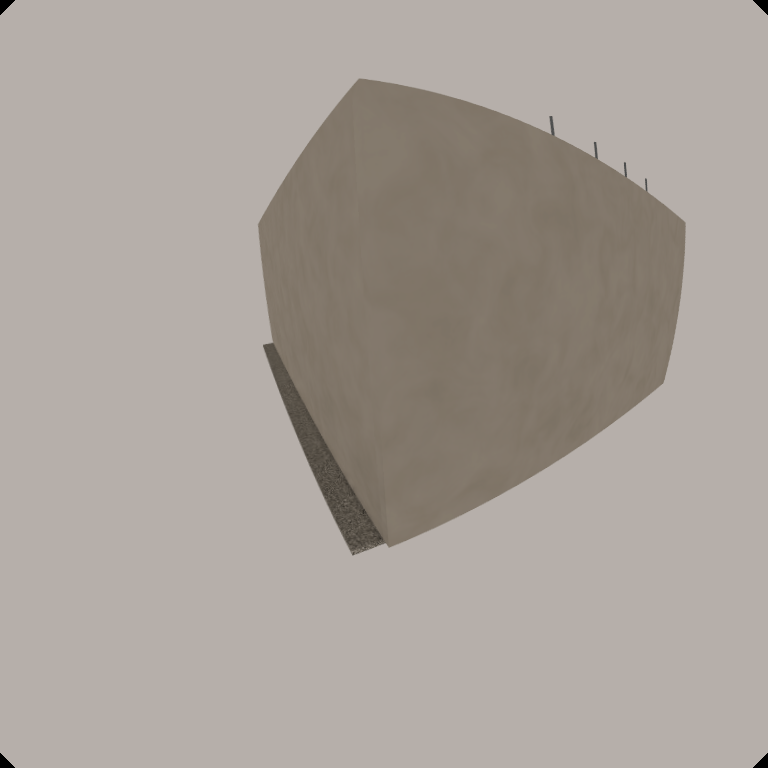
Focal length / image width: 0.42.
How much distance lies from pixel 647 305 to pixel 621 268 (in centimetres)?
90.5

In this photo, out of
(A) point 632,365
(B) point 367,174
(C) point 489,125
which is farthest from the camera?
(A) point 632,365

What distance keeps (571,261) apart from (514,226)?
1.902 ft

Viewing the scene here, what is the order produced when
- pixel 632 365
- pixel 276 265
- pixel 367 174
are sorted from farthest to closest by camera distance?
pixel 276 265 > pixel 632 365 > pixel 367 174

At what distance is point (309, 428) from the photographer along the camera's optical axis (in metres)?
3.17

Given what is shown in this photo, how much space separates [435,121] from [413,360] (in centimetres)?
106.8

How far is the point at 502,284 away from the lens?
1465 millimetres

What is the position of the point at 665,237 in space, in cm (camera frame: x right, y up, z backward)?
(309.2, 160.9, -229.2)

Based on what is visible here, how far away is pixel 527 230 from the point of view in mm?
1418

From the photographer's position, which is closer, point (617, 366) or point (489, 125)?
point (489, 125)

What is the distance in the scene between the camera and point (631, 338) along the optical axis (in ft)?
7.92

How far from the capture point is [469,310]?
1.43 m

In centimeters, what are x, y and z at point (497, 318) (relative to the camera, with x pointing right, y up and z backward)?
(57.2, 33.0, -152.6)

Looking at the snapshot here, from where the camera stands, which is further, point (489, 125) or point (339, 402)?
point (339, 402)

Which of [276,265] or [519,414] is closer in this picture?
[519,414]

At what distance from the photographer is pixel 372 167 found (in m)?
1.01

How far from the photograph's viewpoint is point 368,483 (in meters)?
1.87

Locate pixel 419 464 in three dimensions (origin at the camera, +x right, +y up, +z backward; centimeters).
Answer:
(18.7, -42.3, -164.5)

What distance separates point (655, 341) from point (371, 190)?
3.73m

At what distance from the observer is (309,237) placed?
1.89 m

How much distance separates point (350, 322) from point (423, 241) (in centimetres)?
51.7

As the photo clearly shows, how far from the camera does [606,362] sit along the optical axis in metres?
2.27

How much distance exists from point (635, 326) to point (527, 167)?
82.22 inches
